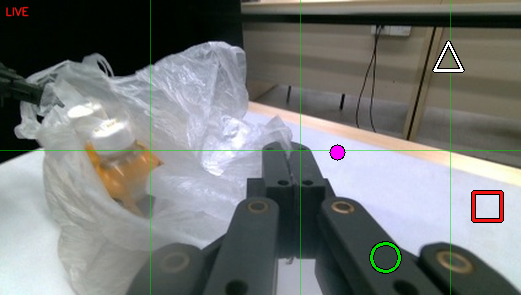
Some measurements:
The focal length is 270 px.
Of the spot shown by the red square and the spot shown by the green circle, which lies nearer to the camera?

the spot shown by the green circle

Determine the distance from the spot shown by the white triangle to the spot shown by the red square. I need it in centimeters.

118.1 cm

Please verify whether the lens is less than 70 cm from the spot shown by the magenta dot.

yes

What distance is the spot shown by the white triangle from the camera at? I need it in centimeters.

120.5 cm

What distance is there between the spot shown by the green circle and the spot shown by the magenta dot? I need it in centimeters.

38.3 cm

